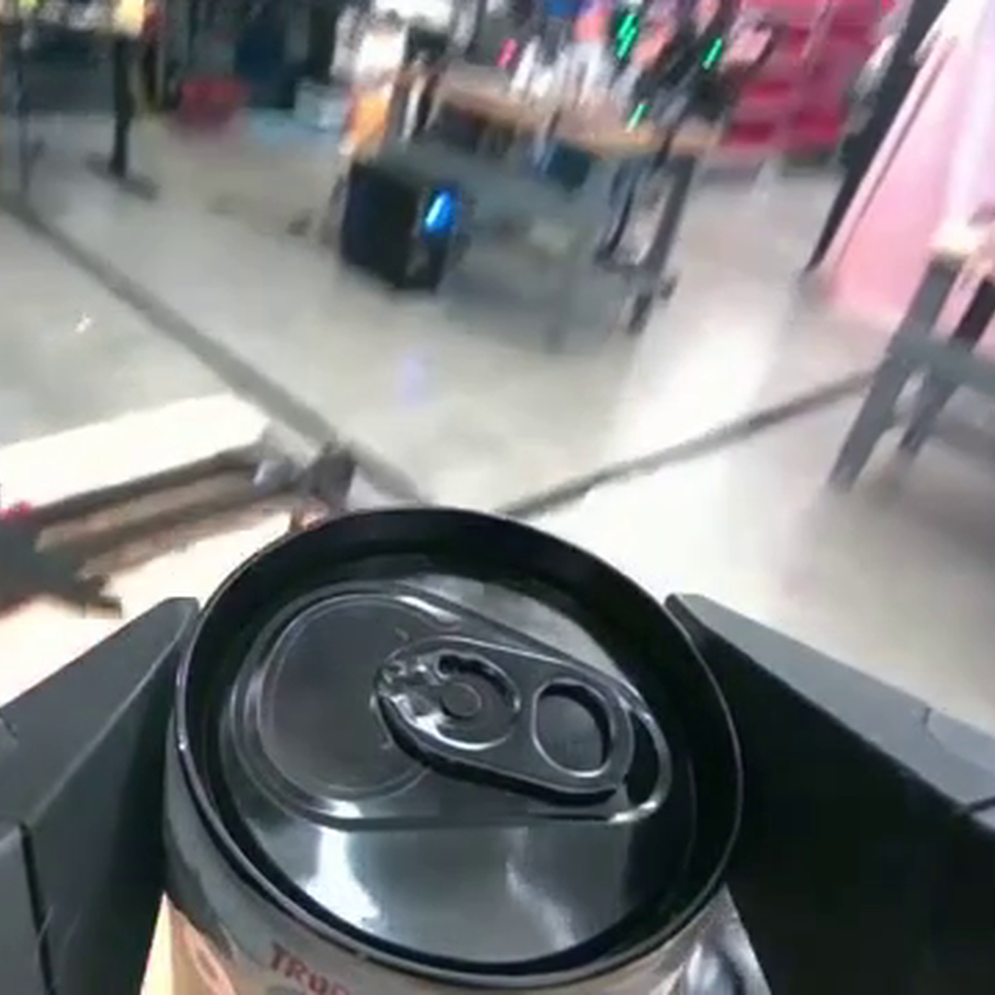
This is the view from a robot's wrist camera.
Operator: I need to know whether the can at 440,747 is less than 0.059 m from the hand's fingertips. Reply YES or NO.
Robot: YES
